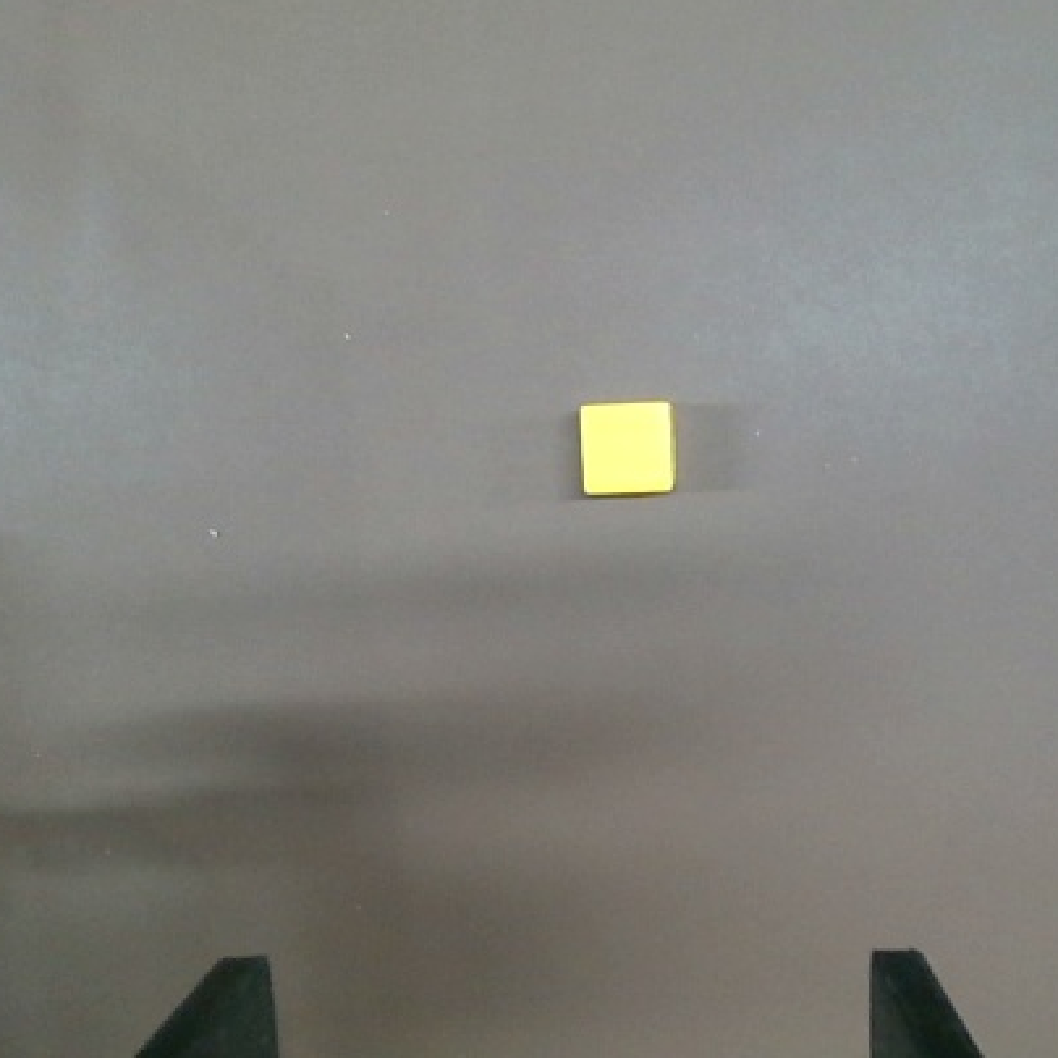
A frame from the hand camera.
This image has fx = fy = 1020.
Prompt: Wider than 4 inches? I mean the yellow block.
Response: no

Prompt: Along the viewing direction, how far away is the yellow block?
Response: approx. 23.0 inches

